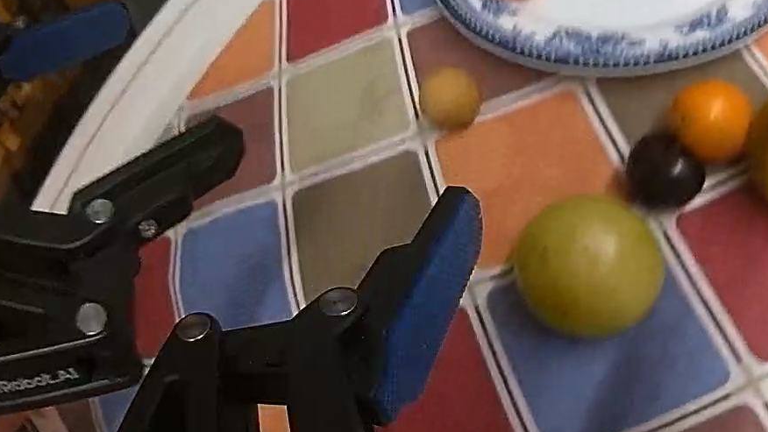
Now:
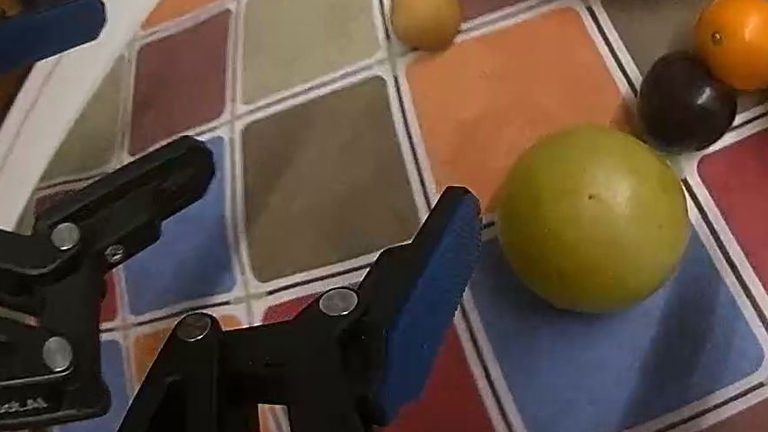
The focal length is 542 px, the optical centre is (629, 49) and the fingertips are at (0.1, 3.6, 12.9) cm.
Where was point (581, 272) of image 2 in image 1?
[580, 305]
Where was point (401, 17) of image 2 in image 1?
[427, 99]
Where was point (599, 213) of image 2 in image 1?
[592, 258]
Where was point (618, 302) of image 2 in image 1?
[610, 329]
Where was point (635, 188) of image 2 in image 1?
[621, 240]
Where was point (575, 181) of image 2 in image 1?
[573, 234]
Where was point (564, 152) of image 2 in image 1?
[563, 213]
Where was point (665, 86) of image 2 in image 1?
[646, 161]
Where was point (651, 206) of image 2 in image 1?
[635, 253]
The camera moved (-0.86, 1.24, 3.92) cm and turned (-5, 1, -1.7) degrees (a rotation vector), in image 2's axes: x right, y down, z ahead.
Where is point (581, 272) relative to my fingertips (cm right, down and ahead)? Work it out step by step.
Same point in image 1: (580, 305)
Lens distortion: too large to triangulate
Estimated depth ≈ 11.3 cm
Right of the camera ≈ -1.1 cm
Down from the camera ≈ 5.0 cm
From the fingertips = (right, down, depth) - fingertips = (-1.1, 5.0, 11.3) - (0.1, 3.6, 12.9) = (-1.2, 1.4, -1.6) cm
If I closed now, would that point be between the fingertips? yes
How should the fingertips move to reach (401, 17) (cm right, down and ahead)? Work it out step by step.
Same point in image 1: (427, 99)
Lens distortion: too large to triangulate
Estimated depth ≈ 17.7 cm
Right of the camera ≈ -8.0 cm
Down from the camera ≈ -1.1 cm
From the fingertips = (right, down, depth) - fingertips = (-8.0, -1.1, 17.7) - (0.1, 3.6, 12.9) = (-8.1, -4.7, 4.8) cm
If I closed now, would that point be between the fingertips? no
